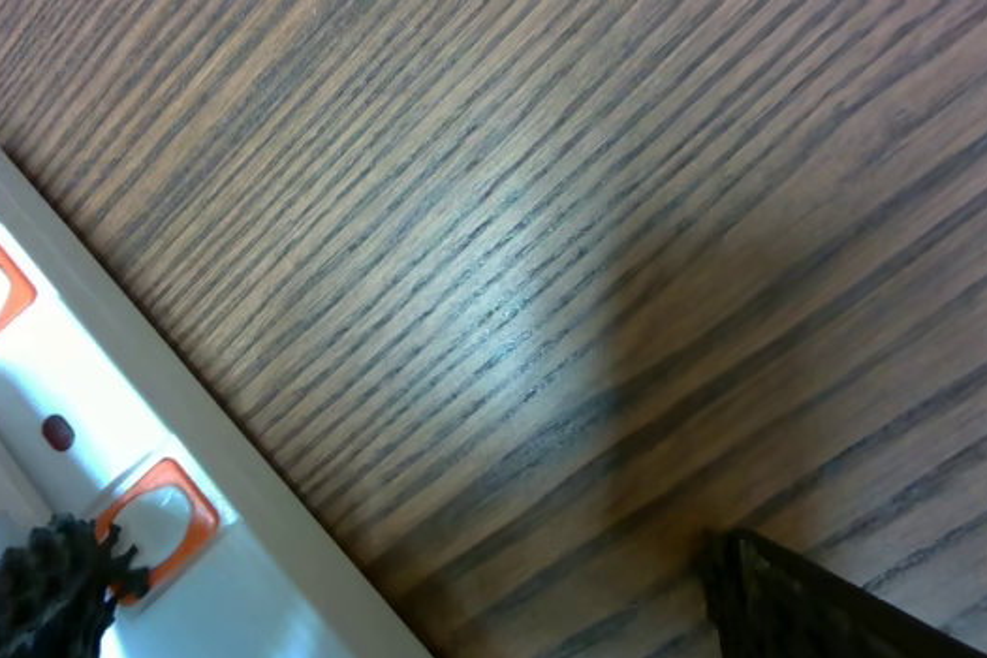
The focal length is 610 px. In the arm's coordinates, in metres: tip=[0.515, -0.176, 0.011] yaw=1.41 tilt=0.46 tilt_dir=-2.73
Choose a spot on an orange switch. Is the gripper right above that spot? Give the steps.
Orange switch: at (162, 510)
Where the gripper would land: (448, 515)
Error right in the image ≈ -0.046 m
Error up in the image ≈ 0.004 m
Image right, in the arm's axes = (cos(yaw), sin(yaw)) = (cos(1.41), sin(1.41)) = (0.160, 0.987)
Image up, in the arm's axes = (-sin(yaw), cos(yaw)) = (-0.987, 0.160)
Move = error right × image right + error up × image up = -0.046 × (0.160, 0.987) + 0.004 × (-0.987, 0.160) = (-0.011, -0.045) m
Target = tip + move = (0.515, -0.176) + (-0.011, -0.045) = (0.504, -0.221) m
Distance to move = √((-0.011)² + (-0.045)²) = 0.046 m
Lined up (within 0.02 m)? 0.046 ≥ 0.02, so no
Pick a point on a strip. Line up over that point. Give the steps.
Strip: at (258, 544)
Where the gripper would land: (448, 515)
Error right in the image ≈ -0.029 m
Error up in the image ≈ -0.001 m
Image right, in the arm's axes = (cos(yaw), sin(yaw)) = (cos(1.41), sin(1.41)) = (0.160, 0.987)
Image up, in the arm's axes = (-sin(yaw), cos(yaw)) = (-0.987, 0.160)
Move = error right × image right + error up × image up = -0.029 × (0.160, 0.987) + (-0.001) × (-0.987, 0.160) = (-0.004, -0.029) m
Target = tip + move = (0.515, -0.176) + (-0.004, -0.029) = (0.511, -0.205) m
Distance to move = √((-0.004)² + (-0.029)²) = 0.029 m
Lined up already (within 0.02 m)? 0.029 ≥ 0.02, so no
